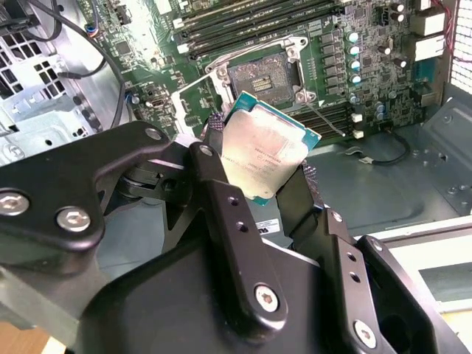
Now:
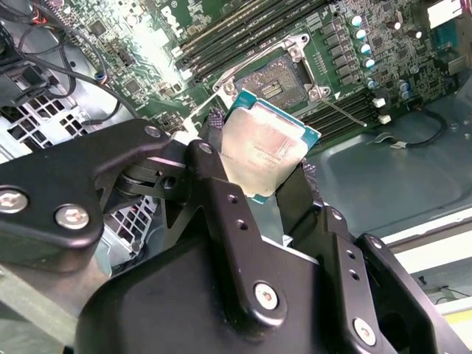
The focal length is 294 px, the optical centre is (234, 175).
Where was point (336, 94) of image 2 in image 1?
[320, 102]
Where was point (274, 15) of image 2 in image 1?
[280, 12]
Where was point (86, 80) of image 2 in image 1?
[74, 28]
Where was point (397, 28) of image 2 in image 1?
[386, 53]
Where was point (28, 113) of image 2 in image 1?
[1, 49]
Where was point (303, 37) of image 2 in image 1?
[302, 40]
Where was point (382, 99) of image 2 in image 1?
[360, 116]
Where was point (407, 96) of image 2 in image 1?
[381, 117]
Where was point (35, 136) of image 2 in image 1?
[4, 74]
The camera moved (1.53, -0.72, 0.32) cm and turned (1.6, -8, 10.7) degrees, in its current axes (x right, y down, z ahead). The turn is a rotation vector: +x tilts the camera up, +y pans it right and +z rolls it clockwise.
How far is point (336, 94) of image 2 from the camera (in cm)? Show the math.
In image 1: (320, 102)
Lens distortion: small
Without the rotation = (320, 102) rotated by (-1.6, 8, -10.7) degrees = (350, 88)
Disparity in x = 350 − 336 = 14 px
Pixels from centre = 350 − 234 = 116 px
Depth = (focal length × move right − pixels from centre × move ahead) / disparity = (294 × 1.53 − 116 × 0.32) / 14 = (449.82 − 37.12) / 14 = 412.7 / 14 = 29.5 cm
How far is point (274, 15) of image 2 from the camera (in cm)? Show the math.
In image 1: (280, 12)
Lens distortion: small
Without the rotation = (280, 12) rotated by (-1.6, 8, -10.7) degrees = (291, 9)
Disparity in x = 291 − 274 = 17 px
Pixels from centre = 291 − 234 = 57 px
Depth = (focal length × move right − pixels from centre × move ahead) / disparity = (294 × 1.53 − 57 × 0.32) / 17 = (449.82 − 18.24) / 17 = 431.58 / 17 = 25.4 cm
